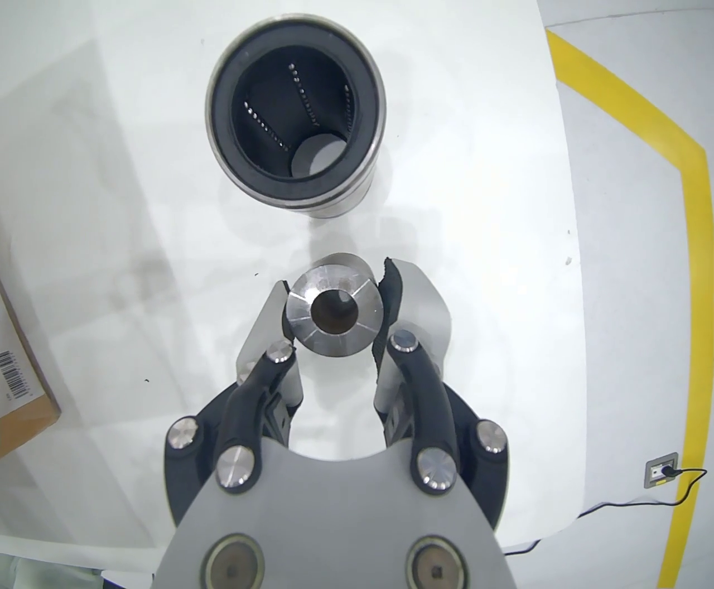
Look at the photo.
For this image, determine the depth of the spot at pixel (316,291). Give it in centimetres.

10.0

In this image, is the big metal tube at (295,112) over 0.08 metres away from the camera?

Yes.

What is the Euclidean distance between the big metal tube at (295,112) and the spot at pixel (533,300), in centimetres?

15.3

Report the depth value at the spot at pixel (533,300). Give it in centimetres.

14.5

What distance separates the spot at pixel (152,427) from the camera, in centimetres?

17.9

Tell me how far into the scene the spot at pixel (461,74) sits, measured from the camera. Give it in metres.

0.124

